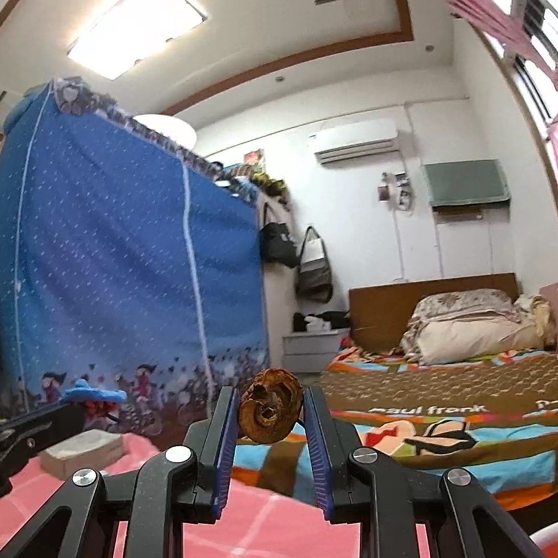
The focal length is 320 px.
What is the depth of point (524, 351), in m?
1.37
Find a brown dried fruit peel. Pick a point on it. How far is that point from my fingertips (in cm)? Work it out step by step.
Where the fingertips would meet: pixel (268, 400), depth ≈ 12.9 cm
Brown dried fruit peel: pixel (269, 413), depth ≈ 11.6 cm
Ahead = object depth − fingertip depth = 11.6 − 12.9 = -1.3 cm
Right of the fingertips ≈ 0.0 cm
Down from the fingertips ≈ 0.1 cm
Distance = √(ahead² + right² + down²) = √((-1.3)² + 0.0² + 0.1²) = 1.3 cm
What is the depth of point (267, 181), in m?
2.53
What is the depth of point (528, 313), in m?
1.49
